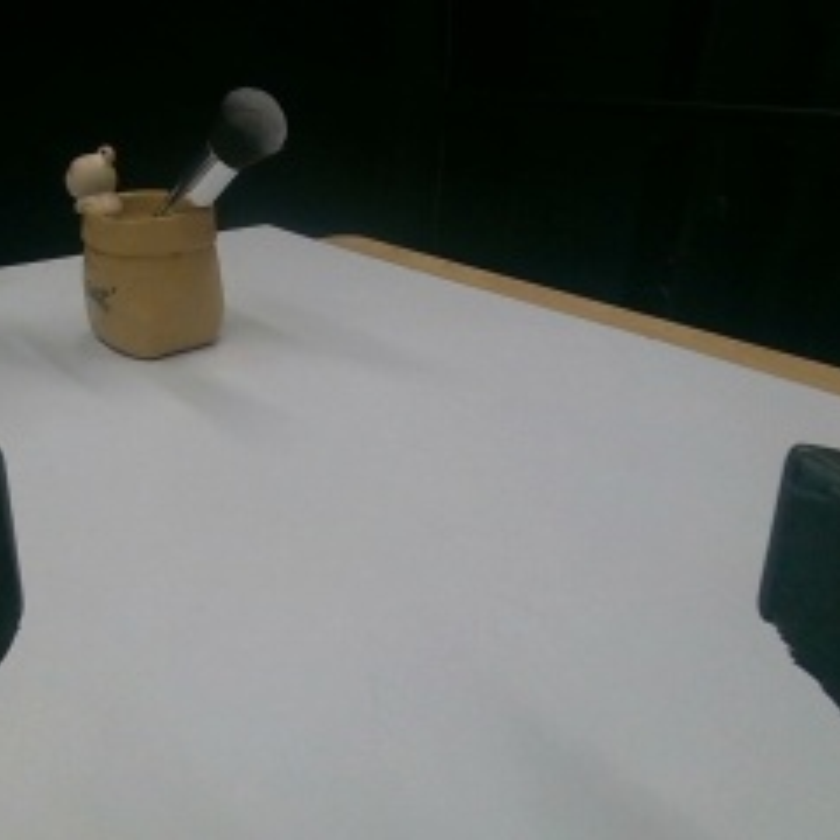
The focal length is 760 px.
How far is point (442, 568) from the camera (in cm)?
25.3
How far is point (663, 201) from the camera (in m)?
1.50
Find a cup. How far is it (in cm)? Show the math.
Pixel: (152, 264)
Endpoints: (84, 277), (217, 270)
Span in pixels = √((217 - 84)² + (277 - 270)²) = 133 px
Physical span ≈ 7.3 cm
Distance = focal length · physical span / span in pixels = 760 · 7.3 / 133 = 41.7 cm
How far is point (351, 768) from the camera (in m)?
0.18
